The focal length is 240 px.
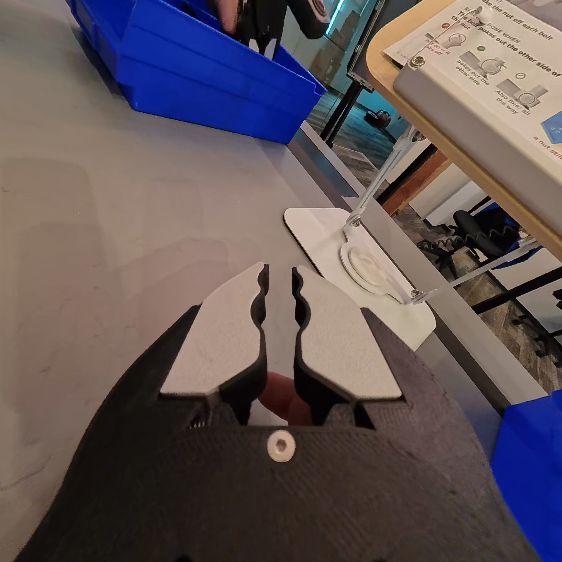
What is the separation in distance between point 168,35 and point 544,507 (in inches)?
19.26

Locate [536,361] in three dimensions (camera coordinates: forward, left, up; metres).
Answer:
(2.585, -2.796, -0.887)

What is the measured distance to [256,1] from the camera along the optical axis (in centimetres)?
30.0

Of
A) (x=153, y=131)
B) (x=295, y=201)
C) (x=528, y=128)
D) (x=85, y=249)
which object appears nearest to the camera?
(x=85, y=249)

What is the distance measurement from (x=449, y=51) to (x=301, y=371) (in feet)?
0.991

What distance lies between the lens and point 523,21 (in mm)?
201

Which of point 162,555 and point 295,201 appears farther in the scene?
point 295,201

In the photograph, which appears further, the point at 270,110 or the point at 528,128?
the point at 270,110

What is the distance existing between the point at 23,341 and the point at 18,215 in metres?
0.087

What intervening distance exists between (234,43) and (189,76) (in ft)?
0.200

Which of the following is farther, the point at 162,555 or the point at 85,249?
the point at 85,249

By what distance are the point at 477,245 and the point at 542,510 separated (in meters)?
2.582

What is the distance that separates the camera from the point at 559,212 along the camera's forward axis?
0.154 metres

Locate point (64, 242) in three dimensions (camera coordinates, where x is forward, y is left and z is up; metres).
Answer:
(0.154, 0.141, 0.025)

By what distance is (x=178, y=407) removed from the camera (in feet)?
0.199

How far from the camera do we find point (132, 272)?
0.164 meters

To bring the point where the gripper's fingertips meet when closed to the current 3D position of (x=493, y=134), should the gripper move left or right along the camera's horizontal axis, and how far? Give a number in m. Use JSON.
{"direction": "right", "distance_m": 0.148}

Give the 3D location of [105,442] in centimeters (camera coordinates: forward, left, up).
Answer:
(5.4, 4.0, -3.7)

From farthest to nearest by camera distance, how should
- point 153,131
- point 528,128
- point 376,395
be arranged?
point 153,131, point 528,128, point 376,395

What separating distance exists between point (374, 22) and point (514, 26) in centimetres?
115.9

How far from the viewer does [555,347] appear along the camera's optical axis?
2990 mm

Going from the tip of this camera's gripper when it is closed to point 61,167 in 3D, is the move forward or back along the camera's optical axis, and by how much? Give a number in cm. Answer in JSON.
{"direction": "forward", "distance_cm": 3.8}

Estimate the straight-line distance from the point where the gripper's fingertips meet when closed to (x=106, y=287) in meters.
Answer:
0.113

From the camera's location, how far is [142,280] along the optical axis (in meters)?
0.165

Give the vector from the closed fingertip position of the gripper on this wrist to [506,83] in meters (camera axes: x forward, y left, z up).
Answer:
(0.046, -0.182, 0.152)

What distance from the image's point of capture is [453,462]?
51 mm

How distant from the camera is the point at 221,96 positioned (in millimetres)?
303
